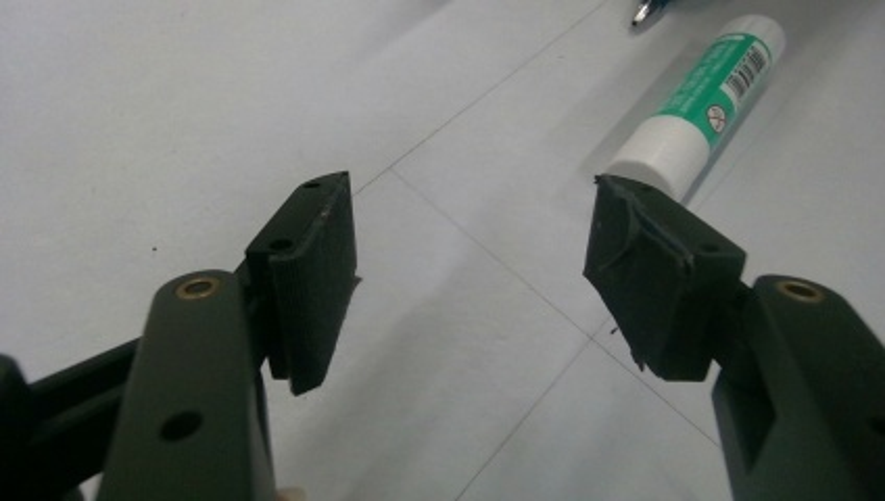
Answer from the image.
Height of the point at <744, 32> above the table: 2.6 cm
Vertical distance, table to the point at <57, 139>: 0.0 cm
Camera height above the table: 13.4 cm
